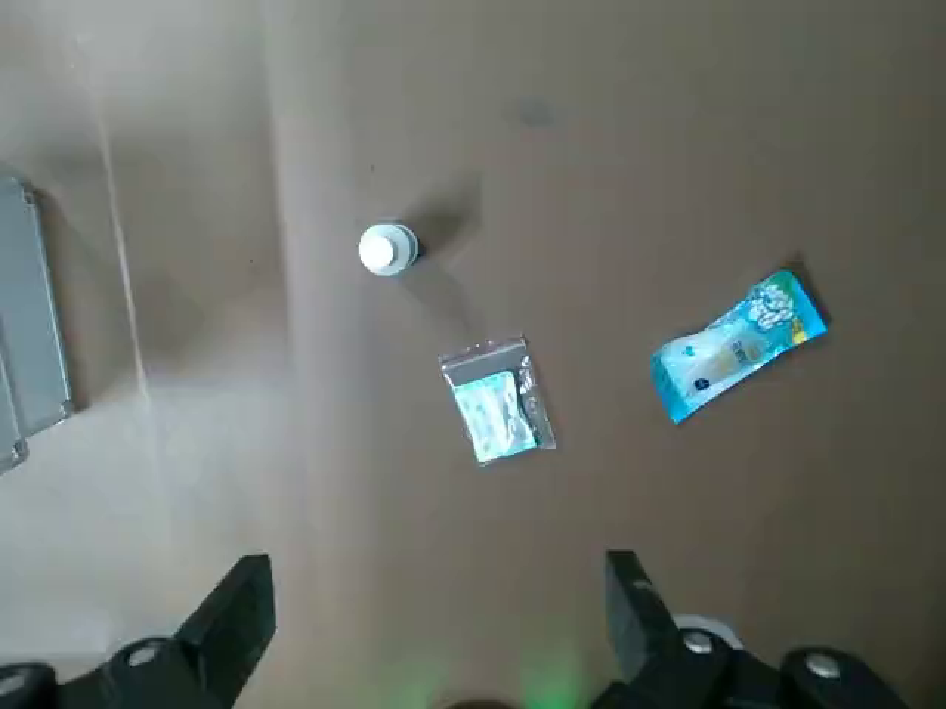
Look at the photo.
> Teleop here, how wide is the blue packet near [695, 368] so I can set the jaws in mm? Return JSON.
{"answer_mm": 65}
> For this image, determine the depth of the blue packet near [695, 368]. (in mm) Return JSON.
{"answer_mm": 578}
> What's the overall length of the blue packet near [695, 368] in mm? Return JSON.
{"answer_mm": 170}
